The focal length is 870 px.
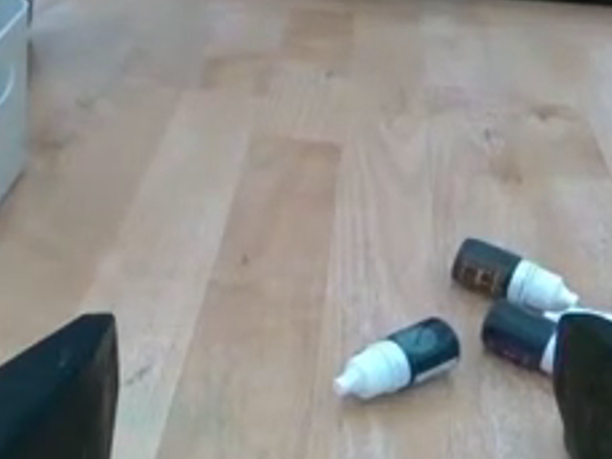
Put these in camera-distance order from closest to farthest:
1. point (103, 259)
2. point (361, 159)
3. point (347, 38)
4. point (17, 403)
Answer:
1. point (17, 403)
2. point (103, 259)
3. point (361, 159)
4. point (347, 38)

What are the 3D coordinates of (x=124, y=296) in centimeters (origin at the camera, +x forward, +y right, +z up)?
(34.7, -7.3, -2.7)

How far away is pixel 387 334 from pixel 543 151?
19.0 centimetres

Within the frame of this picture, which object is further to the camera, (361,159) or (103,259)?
(361,159)

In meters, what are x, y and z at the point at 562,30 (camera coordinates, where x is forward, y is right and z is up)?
(0.649, 0.189, 0.147)

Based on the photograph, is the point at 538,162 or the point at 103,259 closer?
the point at 103,259

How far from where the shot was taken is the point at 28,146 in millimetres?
445

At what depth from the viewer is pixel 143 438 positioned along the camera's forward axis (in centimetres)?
28.4

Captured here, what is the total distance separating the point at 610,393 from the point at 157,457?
20.7cm

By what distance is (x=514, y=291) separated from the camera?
0.350m

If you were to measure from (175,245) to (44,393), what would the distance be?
0.984ft

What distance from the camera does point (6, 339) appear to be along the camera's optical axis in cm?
32.0

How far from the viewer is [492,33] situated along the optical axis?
24.98 inches

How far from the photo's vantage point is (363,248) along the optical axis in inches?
15.26

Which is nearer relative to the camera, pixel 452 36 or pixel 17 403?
pixel 17 403

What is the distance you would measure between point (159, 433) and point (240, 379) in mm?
37

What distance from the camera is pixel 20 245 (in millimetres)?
370

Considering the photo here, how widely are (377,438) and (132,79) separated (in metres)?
0.311

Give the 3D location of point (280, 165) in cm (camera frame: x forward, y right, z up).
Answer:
(44.8, -1.4, 3.3)

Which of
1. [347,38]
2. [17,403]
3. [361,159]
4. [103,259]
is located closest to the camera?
[17,403]

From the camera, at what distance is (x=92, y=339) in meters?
0.096

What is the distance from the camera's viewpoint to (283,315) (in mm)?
345

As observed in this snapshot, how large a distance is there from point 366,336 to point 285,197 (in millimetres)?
107
